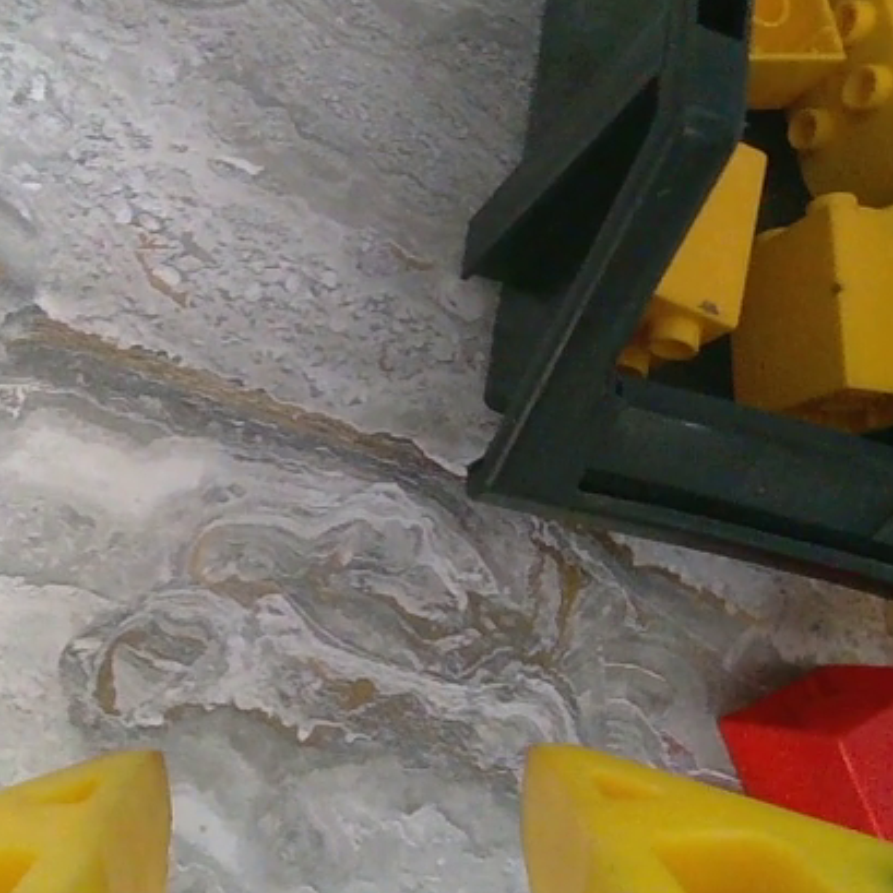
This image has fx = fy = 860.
- Which way should the camera turn, right or left, for the red lego seen at (x=883, y=754) to leave the frame before whatever is at the centre of the current view does?
1. left
2. right
- 1
- If you kept only the pixel columns with index below width / 2, would the red lego seen at (x=883, y=754) still be visible?
1. yes
2. no
- 2
